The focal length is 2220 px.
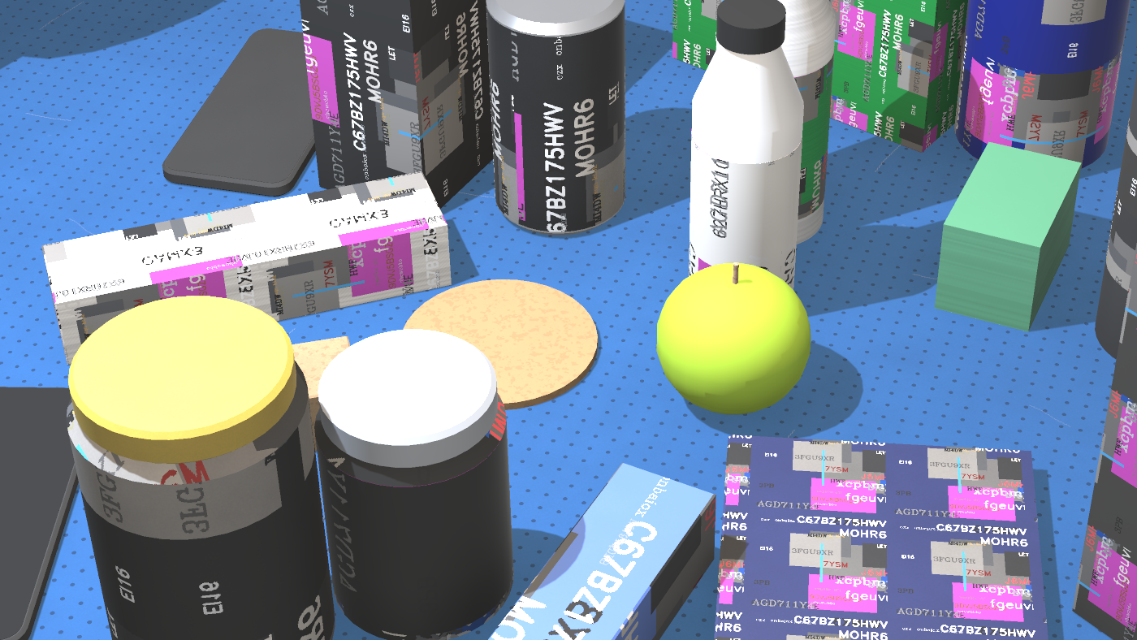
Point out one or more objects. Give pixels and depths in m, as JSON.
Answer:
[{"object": "coaster", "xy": [517, 335], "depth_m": 1.040}, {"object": "block", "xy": [1007, 235], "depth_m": 1.018}]

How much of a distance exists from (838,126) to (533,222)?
0.612ft

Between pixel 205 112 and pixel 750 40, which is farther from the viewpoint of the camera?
pixel 205 112

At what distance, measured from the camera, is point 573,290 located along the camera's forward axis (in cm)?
107.3

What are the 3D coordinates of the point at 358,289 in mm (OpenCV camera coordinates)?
(-100, -15, 1061)

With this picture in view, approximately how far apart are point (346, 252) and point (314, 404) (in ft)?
0.340

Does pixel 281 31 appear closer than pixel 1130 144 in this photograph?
No

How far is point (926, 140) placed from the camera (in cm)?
115.6

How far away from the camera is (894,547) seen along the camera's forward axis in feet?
3.003

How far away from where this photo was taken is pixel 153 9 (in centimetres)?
128.7

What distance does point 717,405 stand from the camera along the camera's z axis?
0.975 meters

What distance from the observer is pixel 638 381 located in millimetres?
1019

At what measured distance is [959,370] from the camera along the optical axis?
102.0cm

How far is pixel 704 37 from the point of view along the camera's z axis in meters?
1.212

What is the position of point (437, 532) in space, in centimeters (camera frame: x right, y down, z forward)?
(-5.0, 8.1, 84.9)

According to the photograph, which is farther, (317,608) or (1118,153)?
(1118,153)

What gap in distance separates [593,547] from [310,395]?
15.9cm

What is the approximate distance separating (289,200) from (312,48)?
78mm
